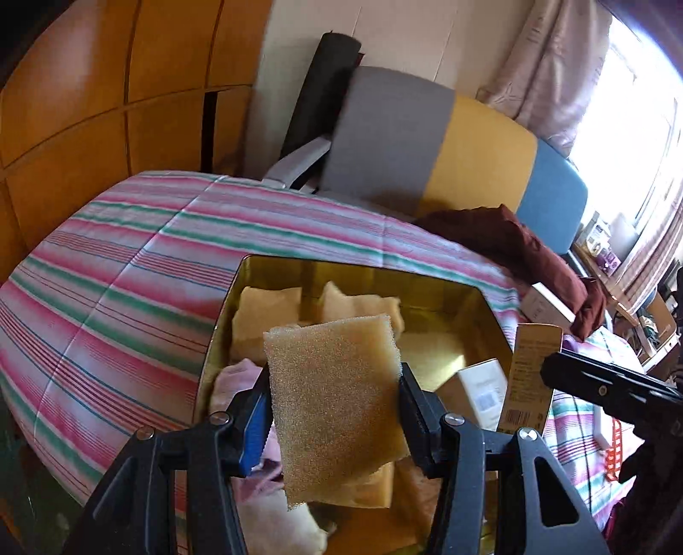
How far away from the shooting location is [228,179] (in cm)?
45.1

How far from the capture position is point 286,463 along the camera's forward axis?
0.084 m

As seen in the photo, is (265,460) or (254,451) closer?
(254,451)

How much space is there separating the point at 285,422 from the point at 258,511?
3.23 inches

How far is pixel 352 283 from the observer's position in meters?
0.276

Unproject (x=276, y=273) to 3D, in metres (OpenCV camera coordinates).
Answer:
(-0.059, -0.025, 0.258)

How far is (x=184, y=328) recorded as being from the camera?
22.6 cm

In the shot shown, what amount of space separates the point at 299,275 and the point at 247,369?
0.116 m

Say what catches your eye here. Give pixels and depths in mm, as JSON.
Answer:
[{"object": "striped cloth", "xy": [128, 299], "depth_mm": 227}, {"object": "yellow sponge", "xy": [337, 397], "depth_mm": 98}, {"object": "open tin box", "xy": [447, 295], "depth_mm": 294}, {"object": "sponges", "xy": [264, 312], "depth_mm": 217}]

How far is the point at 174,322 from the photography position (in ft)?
0.745

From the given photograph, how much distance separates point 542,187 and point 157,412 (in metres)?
1.247

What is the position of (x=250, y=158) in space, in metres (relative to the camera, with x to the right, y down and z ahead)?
(-0.441, -0.726, 1.175)

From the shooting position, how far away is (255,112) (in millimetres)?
1016

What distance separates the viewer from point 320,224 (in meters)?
0.394

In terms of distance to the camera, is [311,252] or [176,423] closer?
[176,423]

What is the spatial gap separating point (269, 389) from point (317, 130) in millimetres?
1026

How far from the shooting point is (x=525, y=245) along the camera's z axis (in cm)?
41.7

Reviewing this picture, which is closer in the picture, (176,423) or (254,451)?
(254,451)
